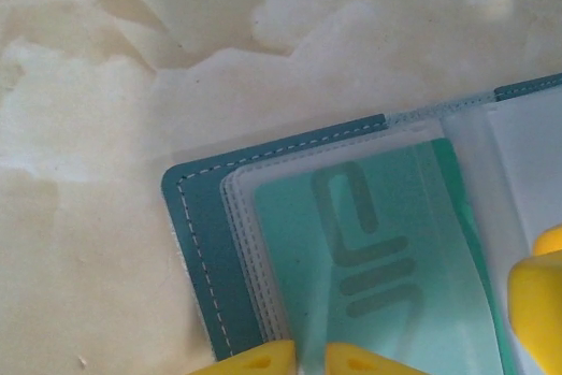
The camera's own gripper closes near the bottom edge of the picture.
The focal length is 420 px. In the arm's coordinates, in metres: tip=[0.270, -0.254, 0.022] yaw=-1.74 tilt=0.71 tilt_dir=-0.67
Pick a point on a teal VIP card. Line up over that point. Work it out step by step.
Teal VIP card: pixel (372, 254)
Spot straight below the gripper: (306, 361)
Gap right in the image ≈ 0.016 m
Gap up in the image ≈ 0.025 m
Image right, in the arm's axes = (cos(yaw), sin(yaw)) = (cos(-1.74), sin(-1.74)) = (-0.168, -0.986)
Image up, in the arm's axes = (-sin(yaw), cos(yaw)) = (0.986, -0.168)
Move = gap right * image right + gap up * image up = 0.016 * (-0.168, -0.986) + 0.025 * (0.986, -0.168) = (0.022, -0.020) m
Goal = tip + move = (0.270, -0.254) + (0.022, -0.020) = (0.292, -0.274) m
Distance to move = sqrt(0.022^2 + (-0.020)^2) = 0.030 m
Already lined up (within 0.02 m)? 0.030 >= 0.02, so no
